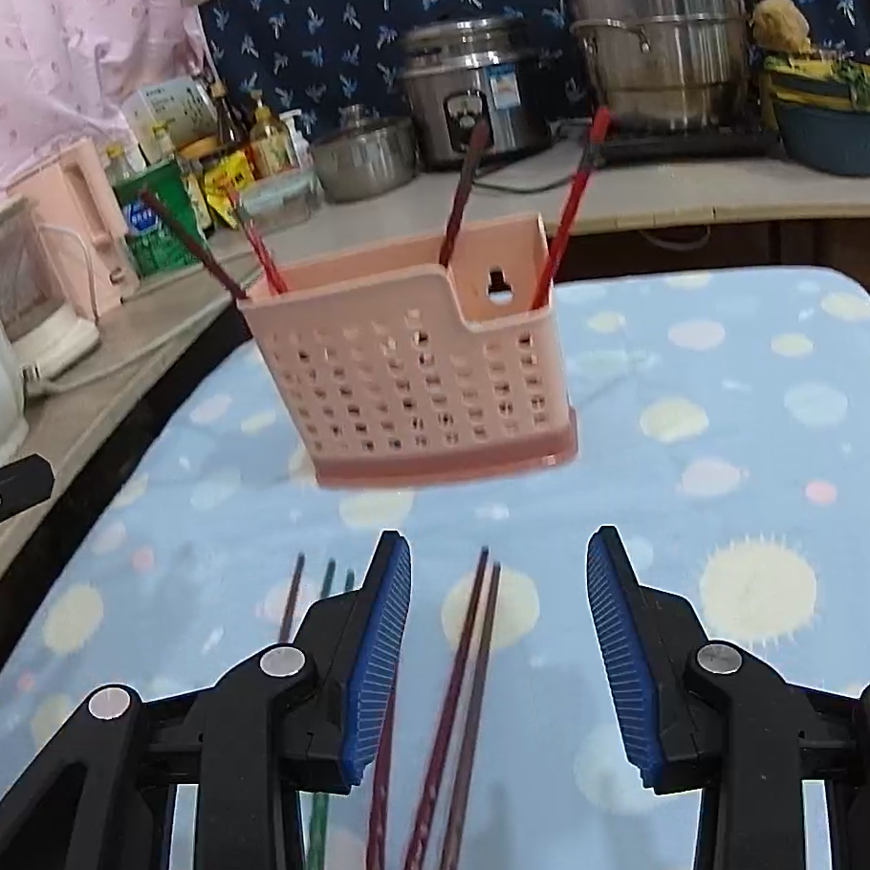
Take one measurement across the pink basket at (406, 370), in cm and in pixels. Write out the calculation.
Physical size: about 15.8 cm
Opposite edges: (390, 242), (430, 483)
Size in the image = sqrt((430 - 390)^2 + (483 - 242)^2) = 244 px
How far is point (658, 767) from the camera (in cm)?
6.2
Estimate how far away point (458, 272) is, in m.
0.367
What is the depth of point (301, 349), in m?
0.339
